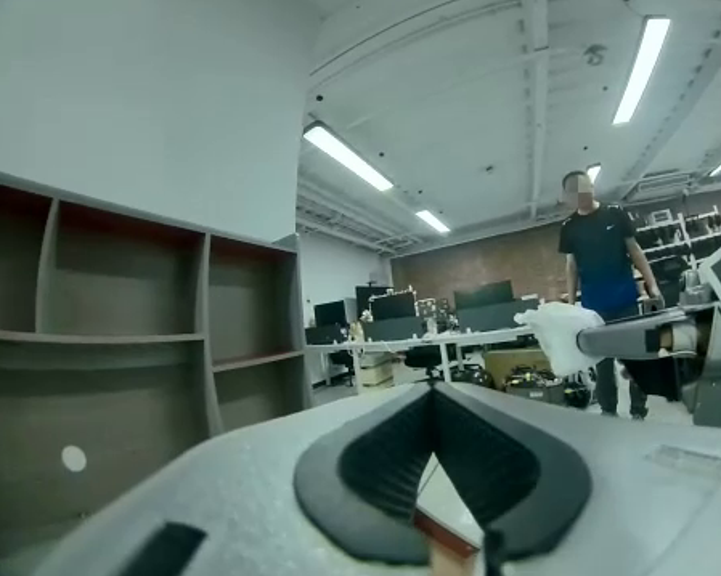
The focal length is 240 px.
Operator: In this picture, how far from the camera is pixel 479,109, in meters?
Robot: 1.749 meters
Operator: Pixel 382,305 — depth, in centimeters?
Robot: 285.4 centimeters
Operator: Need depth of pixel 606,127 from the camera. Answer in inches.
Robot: 59.7 inches
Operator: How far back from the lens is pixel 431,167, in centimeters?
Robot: 275.6 centimeters
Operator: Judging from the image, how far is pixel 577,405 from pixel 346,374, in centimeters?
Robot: 347.5 centimeters
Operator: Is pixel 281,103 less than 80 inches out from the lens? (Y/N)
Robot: Y
